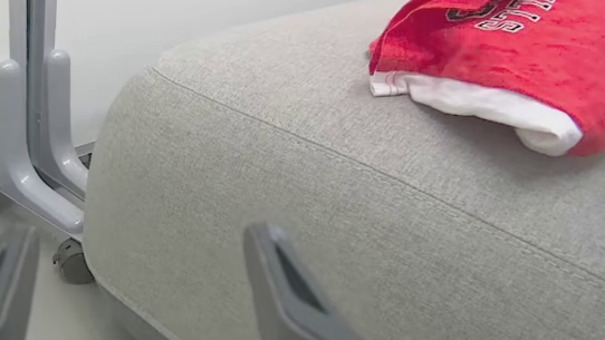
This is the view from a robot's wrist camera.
Input: Of the two, the seat located at (448, 283) and the grey post located at (35, 37), which is closest to the camera?
Output: The seat.
Input: Which has the lower depth value, point (568, 0) or point (170, 266)?
Output: Point (568, 0).
Input: How far does the clothing located at (548, 27) sit from the grey post located at (35, 37)?
Output: Roughly 0.557 m.
Input: Now find how far the seat located at (448, 283) is from point (568, 0).
Output: Roughly 0.191 m.
Input: What distance is the clothing located at (548, 27) from the camera at?
Output: Roughly 0.371 m.
Input: Kindly provide the distance between point (555, 12) and point (170, 266).
Output: Roughly 0.316 m.
